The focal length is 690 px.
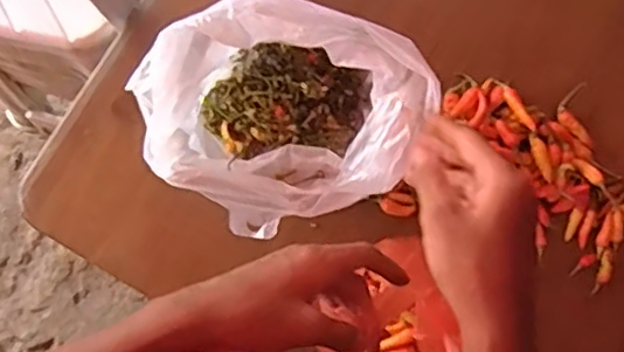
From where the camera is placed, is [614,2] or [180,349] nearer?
[180,349]

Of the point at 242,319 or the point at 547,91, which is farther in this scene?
the point at 547,91

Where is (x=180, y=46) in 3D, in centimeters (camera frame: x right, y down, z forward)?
(-11.9, -11.7, 62.7)

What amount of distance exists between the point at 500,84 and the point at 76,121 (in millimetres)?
442

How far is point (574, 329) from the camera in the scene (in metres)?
0.670

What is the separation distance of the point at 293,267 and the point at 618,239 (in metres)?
0.384

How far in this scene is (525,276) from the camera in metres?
0.390

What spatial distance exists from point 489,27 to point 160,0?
35.6cm

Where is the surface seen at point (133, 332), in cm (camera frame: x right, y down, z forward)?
(-10.1, 8.9, 39.6)

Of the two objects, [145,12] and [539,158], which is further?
[145,12]

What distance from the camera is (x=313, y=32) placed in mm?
594

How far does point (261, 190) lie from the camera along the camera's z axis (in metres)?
0.669

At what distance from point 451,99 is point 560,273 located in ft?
0.661

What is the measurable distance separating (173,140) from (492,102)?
0.315 meters

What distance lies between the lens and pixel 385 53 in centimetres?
59.5

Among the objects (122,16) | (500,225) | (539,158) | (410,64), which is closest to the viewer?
(500,225)

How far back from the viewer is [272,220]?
0.638 m

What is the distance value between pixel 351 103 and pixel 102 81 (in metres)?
0.266

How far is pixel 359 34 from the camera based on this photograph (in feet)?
1.948

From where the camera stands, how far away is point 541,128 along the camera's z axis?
68.0cm

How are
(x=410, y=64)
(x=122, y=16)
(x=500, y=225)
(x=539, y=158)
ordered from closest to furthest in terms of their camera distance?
(x=500, y=225) < (x=410, y=64) < (x=539, y=158) < (x=122, y=16)

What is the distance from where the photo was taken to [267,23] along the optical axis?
23.54 inches

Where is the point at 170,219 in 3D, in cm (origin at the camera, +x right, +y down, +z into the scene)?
(-14.2, 4.3, 69.8)
